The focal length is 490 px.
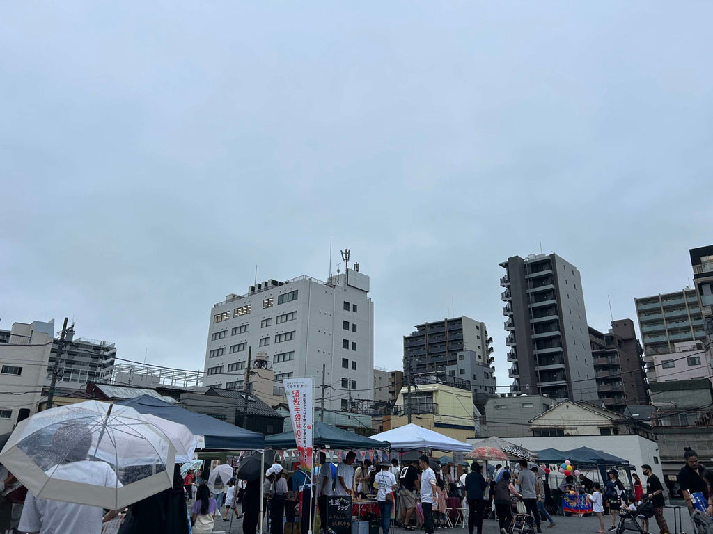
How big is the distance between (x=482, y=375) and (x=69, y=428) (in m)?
75.0

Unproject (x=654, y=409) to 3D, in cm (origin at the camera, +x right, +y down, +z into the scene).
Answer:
(2925, 1399, 4828)

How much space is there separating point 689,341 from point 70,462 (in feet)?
294

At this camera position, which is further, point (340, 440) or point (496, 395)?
point (496, 395)

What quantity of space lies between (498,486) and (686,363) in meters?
58.1

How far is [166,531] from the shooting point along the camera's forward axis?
5012 millimetres

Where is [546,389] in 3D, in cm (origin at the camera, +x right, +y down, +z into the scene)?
(2464, 1596, 6381)

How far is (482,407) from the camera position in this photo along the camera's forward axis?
56.0 metres

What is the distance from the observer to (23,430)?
14.2 feet

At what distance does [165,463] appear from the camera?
4.44 metres

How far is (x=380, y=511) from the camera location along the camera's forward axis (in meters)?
11.9

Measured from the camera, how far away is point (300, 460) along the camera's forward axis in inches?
419

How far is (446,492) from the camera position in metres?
16.4

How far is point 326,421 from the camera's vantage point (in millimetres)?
46719

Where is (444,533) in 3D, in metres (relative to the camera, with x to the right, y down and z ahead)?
(2.43, 7.36, 13.55)

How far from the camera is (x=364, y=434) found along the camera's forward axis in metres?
48.7

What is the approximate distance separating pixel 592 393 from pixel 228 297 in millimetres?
53680

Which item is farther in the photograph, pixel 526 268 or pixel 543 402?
pixel 526 268

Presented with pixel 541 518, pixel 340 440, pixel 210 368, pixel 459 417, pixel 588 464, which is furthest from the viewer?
pixel 210 368

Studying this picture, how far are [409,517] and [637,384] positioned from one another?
70.7 m

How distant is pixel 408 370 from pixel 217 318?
47.5 metres

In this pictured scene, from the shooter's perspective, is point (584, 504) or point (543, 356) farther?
point (543, 356)

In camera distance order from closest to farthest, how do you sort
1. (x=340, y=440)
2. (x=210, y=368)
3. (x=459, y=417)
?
(x=340, y=440) < (x=459, y=417) < (x=210, y=368)
